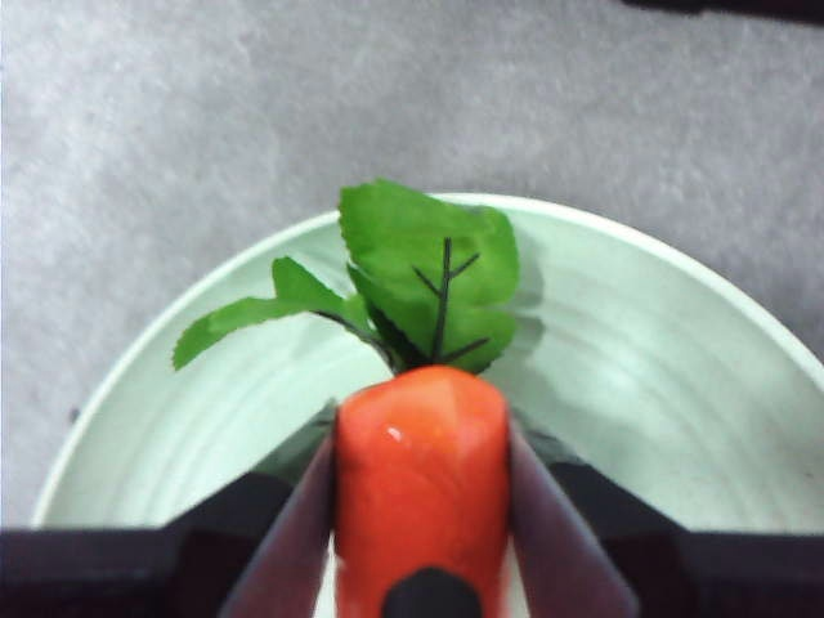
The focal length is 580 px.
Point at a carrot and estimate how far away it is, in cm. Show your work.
Position in the image: (421, 438)
Opposite edges: (337, 491), (509, 491)
Size in the image = 509 - 337 = 172 px
Actual size ≈ 3.3 cm
Distance from the camera = focal length * actual size / size in the image = 580 * 3.3 / 172 = 11.1 cm
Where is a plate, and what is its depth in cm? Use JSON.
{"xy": [641, 359], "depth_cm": 14.4}
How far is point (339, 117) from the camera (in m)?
0.20
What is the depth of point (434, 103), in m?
0.19
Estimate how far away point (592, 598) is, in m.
0.07
